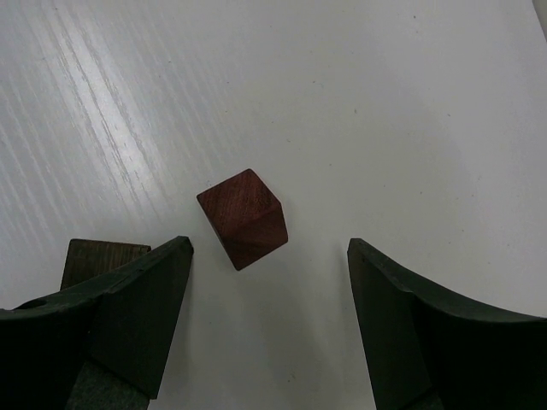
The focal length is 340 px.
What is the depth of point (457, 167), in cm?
19.8
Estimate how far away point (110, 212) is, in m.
0.14
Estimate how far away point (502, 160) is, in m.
0.21
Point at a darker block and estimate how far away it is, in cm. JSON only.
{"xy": [98, 257], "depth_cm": 12.8}
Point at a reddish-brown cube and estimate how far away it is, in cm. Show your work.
Pixel: (244, 218)
Opposite edges: (226, 179), (267, 253)
Apparent span = √((267 - 226)² + (253 - 179)²) = 85 px
True span ≈ 4.0 cm
Distance from the camera = focal length · true span / apparent span = 340 · 4.0 / 85 = 16.0 cm
